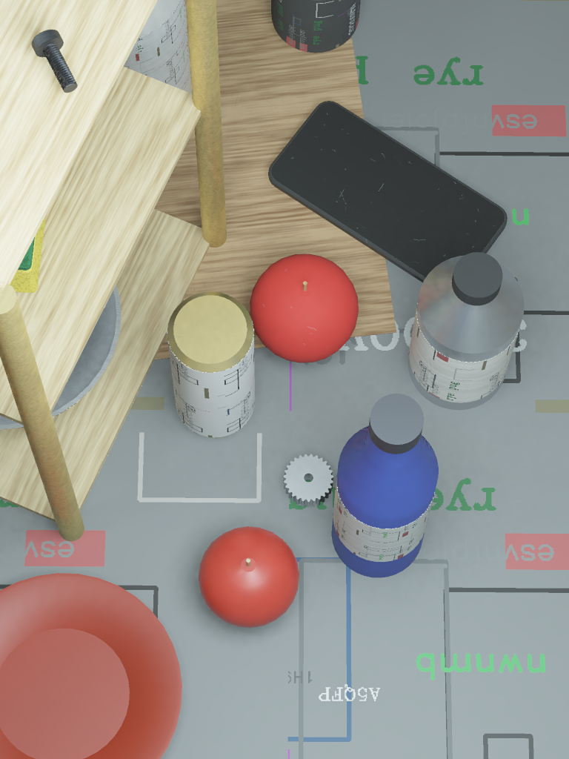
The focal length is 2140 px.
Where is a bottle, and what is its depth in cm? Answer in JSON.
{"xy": [384, 490], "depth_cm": 124.1}
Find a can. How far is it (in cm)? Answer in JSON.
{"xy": [213, 363], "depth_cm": 129.9}
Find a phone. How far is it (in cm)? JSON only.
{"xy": [384, 192], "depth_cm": 147.6}
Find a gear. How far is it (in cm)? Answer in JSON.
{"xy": [304, 488], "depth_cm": 139.8}
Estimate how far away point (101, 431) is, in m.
1.42
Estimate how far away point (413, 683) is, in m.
1.37
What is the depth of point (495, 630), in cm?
138.0
